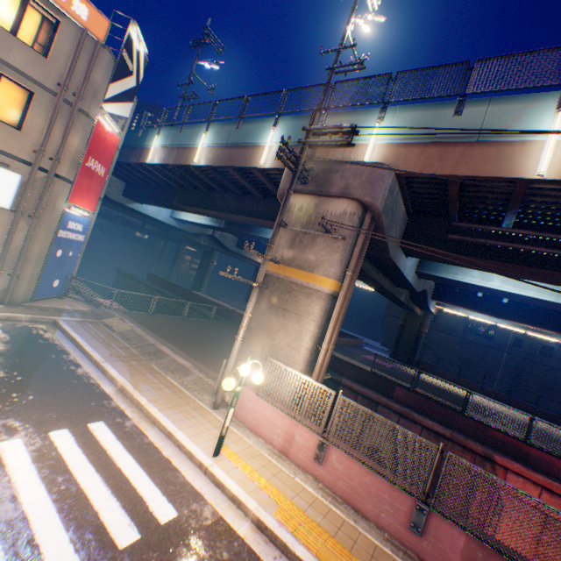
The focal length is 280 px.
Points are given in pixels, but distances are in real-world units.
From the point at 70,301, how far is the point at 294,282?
12484 millimetres

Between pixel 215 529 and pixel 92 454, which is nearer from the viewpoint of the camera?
pixel 215 529

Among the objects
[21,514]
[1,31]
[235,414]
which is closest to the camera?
[21,514]

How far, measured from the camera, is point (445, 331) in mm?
43125

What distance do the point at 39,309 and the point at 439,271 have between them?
20.3 m

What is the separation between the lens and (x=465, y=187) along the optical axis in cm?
964

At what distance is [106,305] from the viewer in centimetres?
1552

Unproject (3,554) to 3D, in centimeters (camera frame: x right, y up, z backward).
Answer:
(-365, -361, -370)

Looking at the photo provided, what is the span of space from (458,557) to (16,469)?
8.27m

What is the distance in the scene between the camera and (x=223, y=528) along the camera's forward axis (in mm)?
5125

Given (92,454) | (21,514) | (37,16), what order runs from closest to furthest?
(21,514), (92,454), (37,16)

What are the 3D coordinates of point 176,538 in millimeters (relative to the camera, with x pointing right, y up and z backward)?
(-1724, -4285, -4656)

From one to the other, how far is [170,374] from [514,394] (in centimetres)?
4880

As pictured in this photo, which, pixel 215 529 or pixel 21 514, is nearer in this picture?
pixel 21 514

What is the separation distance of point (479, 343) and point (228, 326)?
38503 millimetres

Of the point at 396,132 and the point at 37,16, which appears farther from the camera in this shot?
the point at 37,16

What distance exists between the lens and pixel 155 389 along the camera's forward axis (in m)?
8.78

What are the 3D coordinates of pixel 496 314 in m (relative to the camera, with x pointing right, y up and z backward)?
(18.09, -2.83, -23.48)

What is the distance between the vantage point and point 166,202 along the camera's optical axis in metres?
23.0

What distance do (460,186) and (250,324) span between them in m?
9.02

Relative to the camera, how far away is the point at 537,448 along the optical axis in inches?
500

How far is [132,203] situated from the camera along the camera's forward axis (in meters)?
28.1

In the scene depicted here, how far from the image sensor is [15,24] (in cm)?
1040
